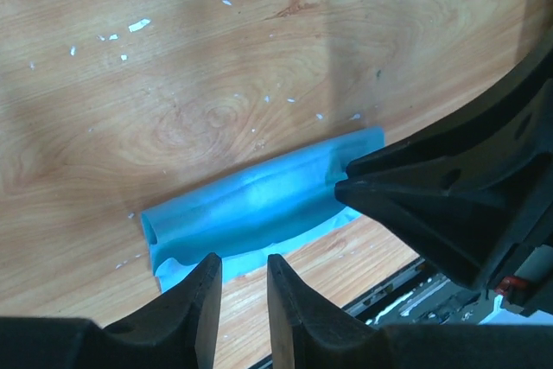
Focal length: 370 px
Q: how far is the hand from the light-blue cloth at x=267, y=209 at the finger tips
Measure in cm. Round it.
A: ~5 cm
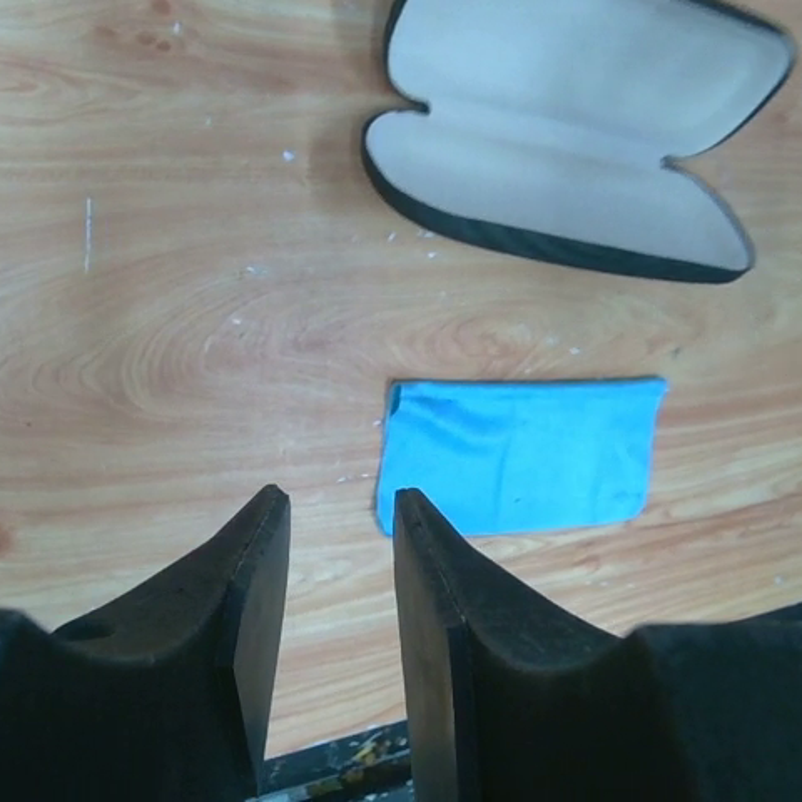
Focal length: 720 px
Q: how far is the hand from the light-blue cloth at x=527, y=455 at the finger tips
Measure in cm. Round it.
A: ~18 cm
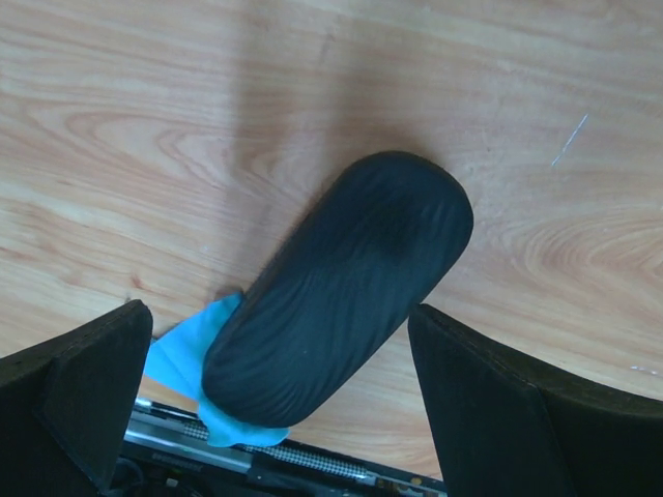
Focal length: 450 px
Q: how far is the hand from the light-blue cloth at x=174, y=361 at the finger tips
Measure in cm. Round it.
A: ~12 cm
